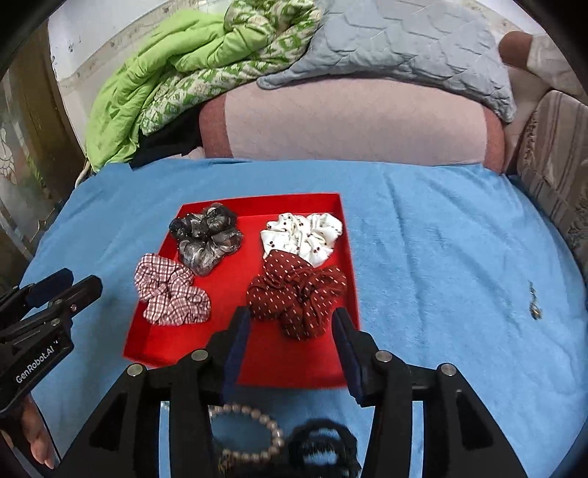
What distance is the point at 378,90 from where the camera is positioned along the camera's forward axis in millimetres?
358

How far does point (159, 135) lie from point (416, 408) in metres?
0.759

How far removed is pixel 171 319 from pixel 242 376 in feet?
0.306

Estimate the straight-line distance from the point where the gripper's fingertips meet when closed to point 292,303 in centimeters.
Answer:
7.5

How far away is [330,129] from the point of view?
416 mm

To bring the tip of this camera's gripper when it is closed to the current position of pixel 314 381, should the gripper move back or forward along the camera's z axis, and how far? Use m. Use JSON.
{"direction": "forward", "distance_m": 0.053}

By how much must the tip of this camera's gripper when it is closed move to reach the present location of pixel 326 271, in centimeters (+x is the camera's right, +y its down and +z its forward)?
(3.3, -1.9, 8.4)

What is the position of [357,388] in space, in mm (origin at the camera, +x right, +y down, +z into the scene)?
(23, 47, 66)

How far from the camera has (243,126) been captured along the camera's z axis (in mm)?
436

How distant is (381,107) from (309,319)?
43.7cm

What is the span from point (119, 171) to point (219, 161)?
1.064 ft

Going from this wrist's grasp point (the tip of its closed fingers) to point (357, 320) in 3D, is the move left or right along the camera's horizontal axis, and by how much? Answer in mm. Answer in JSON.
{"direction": "right", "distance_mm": 57}

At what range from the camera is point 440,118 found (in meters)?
0.347

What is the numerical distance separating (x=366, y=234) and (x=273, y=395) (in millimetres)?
223

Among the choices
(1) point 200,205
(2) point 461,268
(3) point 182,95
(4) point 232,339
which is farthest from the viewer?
(3) point 182,95

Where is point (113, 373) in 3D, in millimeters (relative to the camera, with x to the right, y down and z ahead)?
(-215, 146, 182)

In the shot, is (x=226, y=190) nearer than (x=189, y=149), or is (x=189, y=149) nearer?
(x=226, y=190)

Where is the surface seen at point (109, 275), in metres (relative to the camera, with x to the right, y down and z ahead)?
(-0.294, 0.036, 0.280)

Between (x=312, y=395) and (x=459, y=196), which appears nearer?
(x=312, y=395)

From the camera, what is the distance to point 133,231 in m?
0.341

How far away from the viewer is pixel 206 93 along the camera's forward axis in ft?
1.315

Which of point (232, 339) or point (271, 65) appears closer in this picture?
point (232, 339)

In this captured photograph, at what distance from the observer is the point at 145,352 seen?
20.2 cm

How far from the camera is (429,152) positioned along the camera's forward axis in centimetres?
39.9

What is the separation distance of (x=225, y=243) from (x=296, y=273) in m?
0.100

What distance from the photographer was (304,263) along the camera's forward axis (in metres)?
0.227

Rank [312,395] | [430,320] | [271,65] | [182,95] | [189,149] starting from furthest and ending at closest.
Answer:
[189,149] > [182,95] > [271,65] > [430,320] > [312,395]
